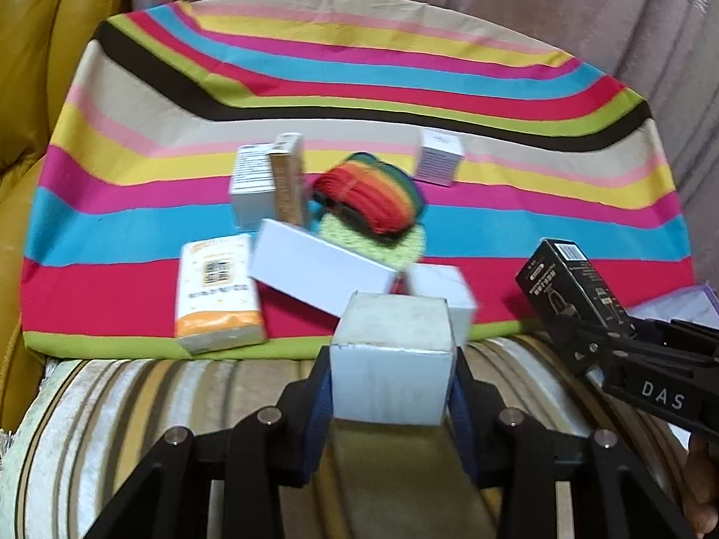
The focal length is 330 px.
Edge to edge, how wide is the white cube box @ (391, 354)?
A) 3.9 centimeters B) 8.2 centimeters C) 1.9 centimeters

A) 3.9 centimeters

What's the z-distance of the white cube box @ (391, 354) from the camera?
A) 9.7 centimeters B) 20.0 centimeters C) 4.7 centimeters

A) 9.7 centimeters

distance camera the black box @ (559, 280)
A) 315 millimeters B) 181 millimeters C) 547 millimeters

B) 181 millimeters

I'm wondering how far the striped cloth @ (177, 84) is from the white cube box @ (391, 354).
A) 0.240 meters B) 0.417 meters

B) 0.417 meters

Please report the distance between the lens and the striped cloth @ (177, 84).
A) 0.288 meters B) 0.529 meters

A) 0.288 meters

